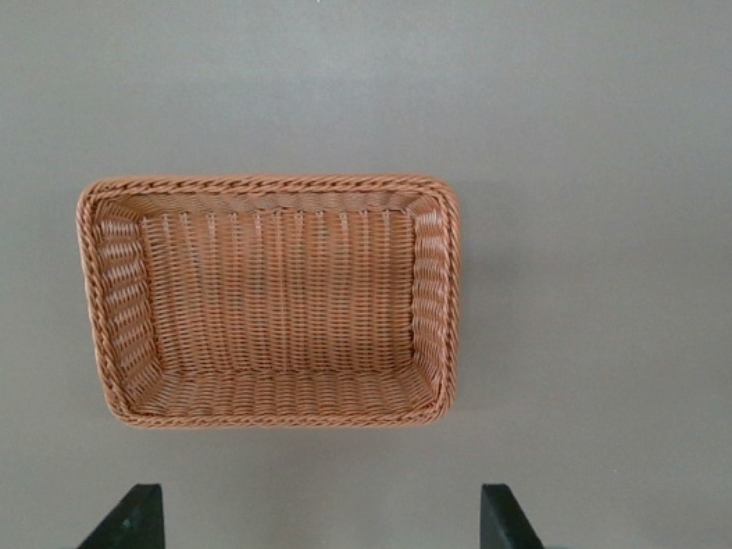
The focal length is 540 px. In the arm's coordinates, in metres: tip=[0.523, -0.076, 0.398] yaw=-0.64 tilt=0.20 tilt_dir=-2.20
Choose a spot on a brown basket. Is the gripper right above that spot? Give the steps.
Brown basket: pixel (271, 186)
Going straight down, the gripper lands at: (345, 242)
Error right in the picture ~ -0.063 m
Error up in the picture ~ 0.061 m
Picture right, in the arm's axes = (cos(yaw), sin(yaw)) = (cos(-0.64), sin(-0.64)) = (0.802, -0.597)
Picture up, in the arm's axes = (-sin(yaw), cos(yaw)) = (0.597, 0.802)
Move = error right * picture right + error up * picture up = -0.063 * (0.802, -0.597) + 0.061 * (0.597, 0.802) = (-0.014, 0.087) m
Target = tip + move = (0.523, -0.076) + (-0.014, 0.087) = (0.509, 0.011) m
Distance to move = sqrt((-0.014)**2 + 0.087**2) = 0.088 m
Lined up (within 0.02 m)? 0.088 >= 0.02, so no
